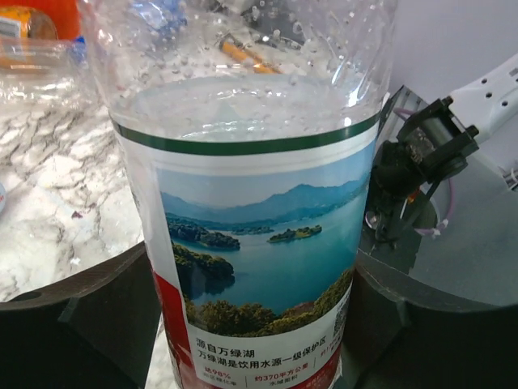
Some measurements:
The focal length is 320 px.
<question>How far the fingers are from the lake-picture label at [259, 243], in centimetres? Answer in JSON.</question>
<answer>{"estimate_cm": 8.5}</answer>
